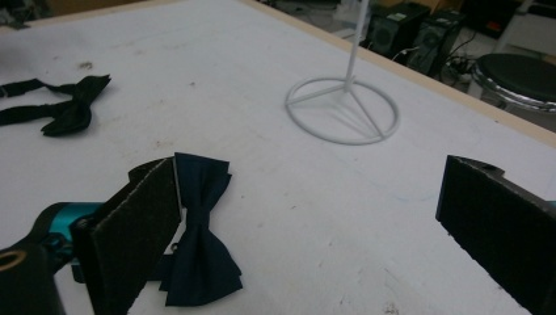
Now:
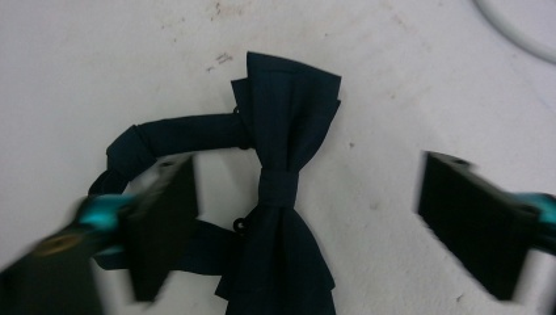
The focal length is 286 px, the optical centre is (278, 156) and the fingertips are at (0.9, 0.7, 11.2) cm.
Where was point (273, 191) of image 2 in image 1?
[194, 216]
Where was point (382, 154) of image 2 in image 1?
[261, 198]
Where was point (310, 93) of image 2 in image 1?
[212, 170]
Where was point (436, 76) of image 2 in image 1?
[284, 157]
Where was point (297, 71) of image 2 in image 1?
[203, 161]
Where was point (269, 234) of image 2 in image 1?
[192, 241]
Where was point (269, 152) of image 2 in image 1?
[189, 198]
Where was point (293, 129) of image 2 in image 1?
[203, 188]
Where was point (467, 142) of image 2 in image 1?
[307, 184]
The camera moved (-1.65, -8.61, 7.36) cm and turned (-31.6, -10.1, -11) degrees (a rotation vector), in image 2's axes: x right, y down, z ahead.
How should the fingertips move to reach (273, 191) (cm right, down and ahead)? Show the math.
Same point in image 1: (194, 216)
Lens distortion: small
Corrected for the turn = (194, 216) rotated by (31.6, 10.1, 11) degrees = (250, 42)
Disparity in y = 42 − 191 = -149 px
Pixels from centre = 42 − 156 = -114 px
Depth = (focal length × move down − pixels from centre × move ahead) ÷ disparity = (286 × (-8.61) − (-114) × 7.36) ÷ (-149) = (-2462.46 − (-839.04)) ÷ (-149) = -1623.42 ÷ (-149) = 10.9 cm
Right of the camera = (x − centre x) × depth ÷ focal length = (273 − 278) × 10.9 ÷ 286 = -0.2 cm
Down from the camera = (y − centre y) × depth ÷ focal length = (191 − 156) × 10.9 ÷ 286 = 1.3 cm
From the fingertips = (right, down, depth) − fingertips = (-0.2, 1.3, 10.9) − (0.9, 0.7, 11.2) = (-1.1, 0.6, -0.3) cm
Is that point where the fingertips would close? yes
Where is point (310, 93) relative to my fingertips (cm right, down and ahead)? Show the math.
Same point in image 1: (212, 170)
Lens distortion: small
Corrected for the turn = (212, 170) rotated by (31.6, 10.1, 11) degrees = (274, -9)
Disparity in y = -9 − 93 = -102 px
Pixels from centre = -9 − 156 = -165 px
Depth = (focal length × move down − pixels from centre × move ahead) ÷ disparity = (286 × (-8.61) − (-165) × 7.36) ÷ (-102) = (-2462.46 − (-1214.4)) ÷ (-102) = -1248.06 ÷ (-102) = 12.2 cm
Right of the camera = (x − centre x) × depth ÷ focal length = (310 − 278) × 12.2 ÷ 286 = 1.4 cm
Down from the camera = (y − centre y) × depth ÷ focal length = (93 − 156) × 12.2 ÷ 286 = -2.7 cm
From the fingertips = (right, down, depth) − fingertips = (1.4, -2.7, 12.2) − (0.9, 0.7, 11.2) = (0.5, -3.4, 1.0) cm
Is that point where the fingertips would close? no
